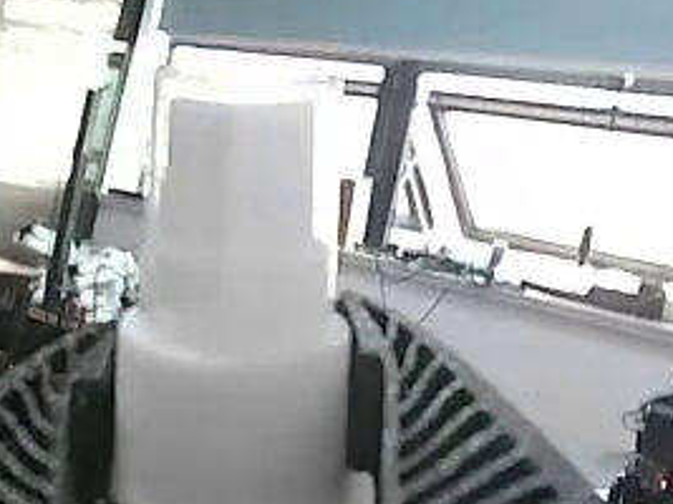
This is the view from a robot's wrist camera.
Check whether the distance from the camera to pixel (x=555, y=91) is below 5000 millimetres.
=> Yes
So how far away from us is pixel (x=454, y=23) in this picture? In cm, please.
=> 248.7
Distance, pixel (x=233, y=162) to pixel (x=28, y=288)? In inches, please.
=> 91.9
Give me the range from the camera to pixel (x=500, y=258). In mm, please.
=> 2416
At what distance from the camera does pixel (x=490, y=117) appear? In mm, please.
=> 2478
